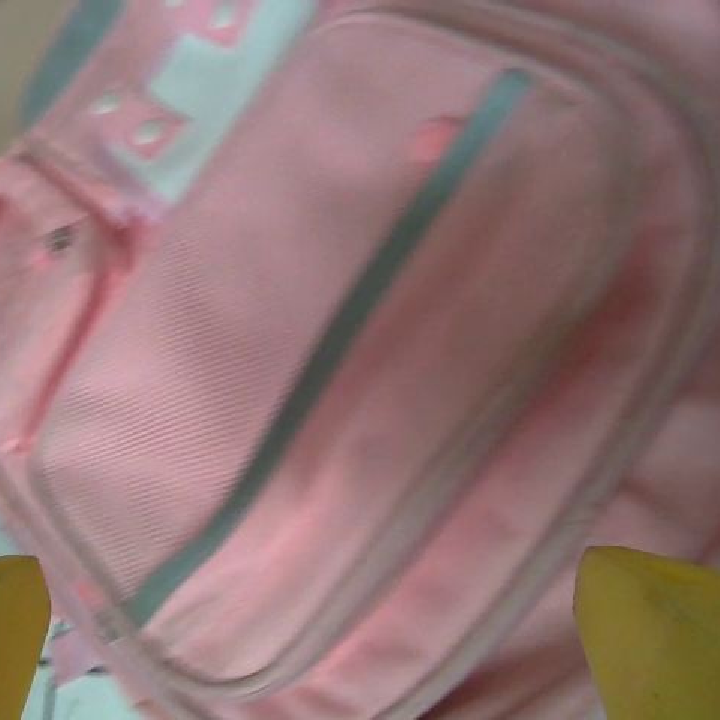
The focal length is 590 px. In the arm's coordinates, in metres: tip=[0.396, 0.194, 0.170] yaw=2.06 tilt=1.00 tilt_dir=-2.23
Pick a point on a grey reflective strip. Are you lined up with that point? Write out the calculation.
Grey reflective strip: at (510, 86)
Going straight down, the gripper lands at: (477, 598)
Gap right in the picture: about 0.039 m
Gap up in the picture: about 0.133 m
Picture right, in the arm's axes = (cos(yaw), sin(yaw)) = (cos(2.06), sin(2.06)) = (-0.470, 0.883)
Picture up, in the arm's axes = (-sin(yaw), cos(yaw)) = (-0.883, -0.470)
Move = gap right * picture right + gap up * picture up = 0.039 * (-0.470, 0.883) + 0.133 * (-0.883, -0.470) = (-0.136, -0.028) m
New position = tip + move = (0.396, 0.194) + (-0.136, -0.028) = (0.260, 0.166) m
Length of the move = sqrt((-0.136)^2 + (-0.028)^2) = 0.139 m
Lined up (within 0.02 m)? 0.139 >= 0.02, so no
